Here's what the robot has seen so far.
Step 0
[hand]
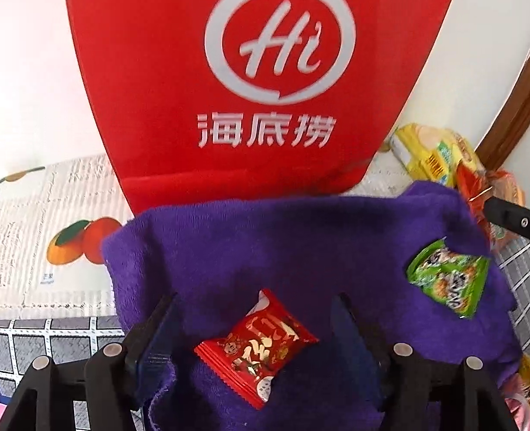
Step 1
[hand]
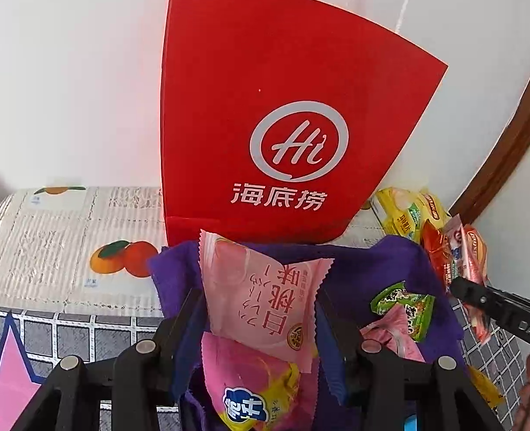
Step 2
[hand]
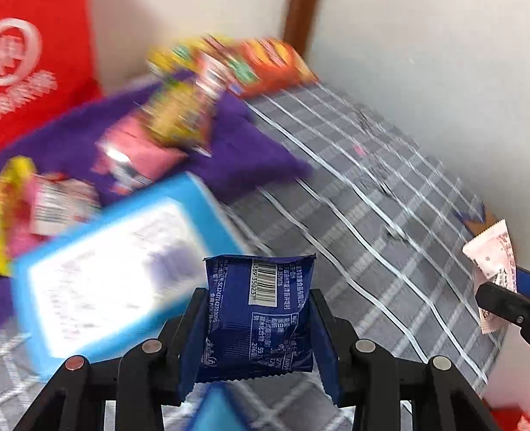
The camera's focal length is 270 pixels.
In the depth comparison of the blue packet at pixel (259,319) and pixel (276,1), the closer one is the blue packet at pixel (259,319).
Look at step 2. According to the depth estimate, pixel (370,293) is 0.21 m from the camera.
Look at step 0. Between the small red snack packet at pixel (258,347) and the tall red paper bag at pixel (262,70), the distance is 0.16 m.
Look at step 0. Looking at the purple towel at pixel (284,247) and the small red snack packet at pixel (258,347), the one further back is the purple towel.
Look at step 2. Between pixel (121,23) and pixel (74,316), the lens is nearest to pixel (74,316).
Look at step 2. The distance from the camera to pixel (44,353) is 0.10 m.
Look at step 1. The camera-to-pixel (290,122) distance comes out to 0.19 m.
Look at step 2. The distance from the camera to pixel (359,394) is 0.06 m.
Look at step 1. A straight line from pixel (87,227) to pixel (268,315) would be 0.28 m long.
